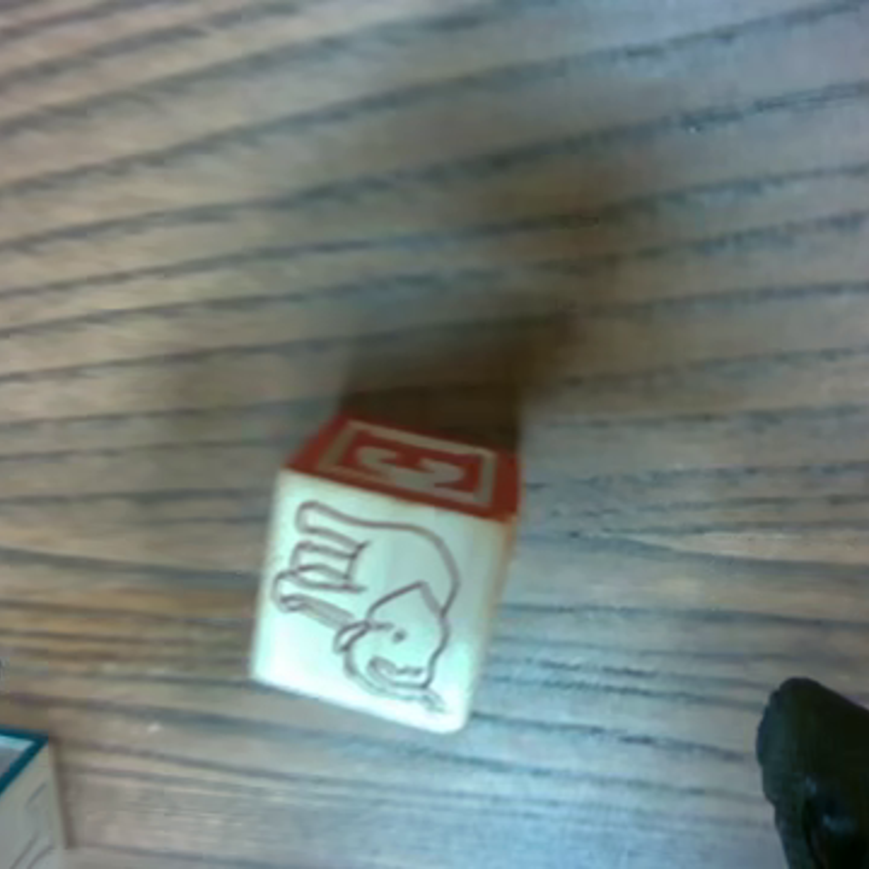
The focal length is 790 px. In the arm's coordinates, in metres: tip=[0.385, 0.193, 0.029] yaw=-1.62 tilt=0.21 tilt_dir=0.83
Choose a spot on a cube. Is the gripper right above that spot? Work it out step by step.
Cube: at (399, 498)
Going straight down, the gripper lands at: (395, 688)
Error right in the picture ≈ 0.000 m
Error up in the picture ≈ 0.026 m
Picture right, in the arm's axes = (cos(yaw), sin(yaw)) = (cos(-1.62), sin(-1.62)) = (-0.049, -0.999)
Picture up, in the arm's axes = (-sin(yaw), cos(yaw)) = (0.999, -0.049)
Move = error right × picture right + error up × picture up = 0.000 × (-0.049, -0.999) + 0.026 × (0.999, -0.049) = (0.026, -0.001) m
Goal = tip + move = (0.385, 0.193) + (0.026, -0.001) = (0.411, 0.192) m
Distance to move = √(0.026² + (-0.001)²) = 0.026 m
Lined up (within 0.02 m)? 0.026 ≥ 0.02, so no
